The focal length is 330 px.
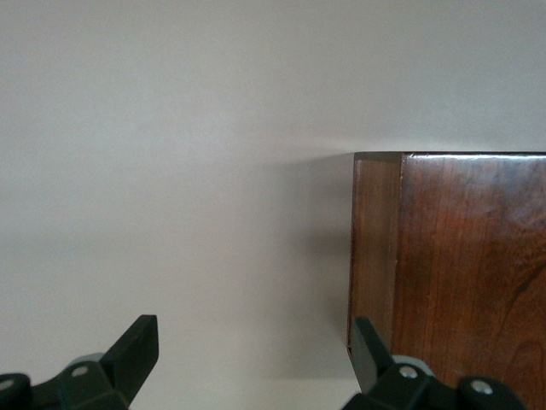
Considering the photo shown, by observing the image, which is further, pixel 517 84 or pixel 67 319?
pixel 67 319

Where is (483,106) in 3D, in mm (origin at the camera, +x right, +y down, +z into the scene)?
(332, -164, 524)

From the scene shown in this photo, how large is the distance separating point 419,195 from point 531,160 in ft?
0.379

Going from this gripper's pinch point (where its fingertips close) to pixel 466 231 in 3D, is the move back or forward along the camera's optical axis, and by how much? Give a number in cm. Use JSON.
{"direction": "forward", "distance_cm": 17.6}

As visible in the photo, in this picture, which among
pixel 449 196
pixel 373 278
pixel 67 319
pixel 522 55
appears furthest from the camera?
pixel 67 319

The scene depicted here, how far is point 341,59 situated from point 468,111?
0.221m

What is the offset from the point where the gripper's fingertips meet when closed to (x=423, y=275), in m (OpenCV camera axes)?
(0.167, 0.008, 0.184)

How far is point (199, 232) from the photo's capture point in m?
0.562

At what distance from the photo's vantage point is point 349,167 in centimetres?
54.2

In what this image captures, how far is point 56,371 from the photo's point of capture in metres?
0.606

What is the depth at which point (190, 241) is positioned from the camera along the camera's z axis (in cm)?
56.5

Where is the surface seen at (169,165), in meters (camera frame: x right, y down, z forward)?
(-0.175, -0.072, 0.545)

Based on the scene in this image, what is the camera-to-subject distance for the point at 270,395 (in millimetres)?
610

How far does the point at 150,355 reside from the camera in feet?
0.471

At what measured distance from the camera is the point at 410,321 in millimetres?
357

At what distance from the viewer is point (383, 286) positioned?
39.3cm

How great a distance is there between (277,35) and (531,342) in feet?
1.712

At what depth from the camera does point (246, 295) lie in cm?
57.9

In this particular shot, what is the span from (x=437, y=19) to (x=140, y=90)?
478mm

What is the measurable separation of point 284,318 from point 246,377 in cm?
13.6

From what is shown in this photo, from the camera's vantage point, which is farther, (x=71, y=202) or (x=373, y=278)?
(x=71, y=202)

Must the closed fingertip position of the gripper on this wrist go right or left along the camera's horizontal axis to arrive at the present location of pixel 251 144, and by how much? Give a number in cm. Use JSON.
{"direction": "left", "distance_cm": 2.9}

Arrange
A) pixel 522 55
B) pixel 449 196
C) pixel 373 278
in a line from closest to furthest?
pixel 449 196 < pixel 373 278 < pixel 522 55

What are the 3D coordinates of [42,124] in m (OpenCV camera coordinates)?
(-0.382, -0.138, 0.536)

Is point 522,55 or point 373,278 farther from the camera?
point 522,55

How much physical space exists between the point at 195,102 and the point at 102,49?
16.5 cm

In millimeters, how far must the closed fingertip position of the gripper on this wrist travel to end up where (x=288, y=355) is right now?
479
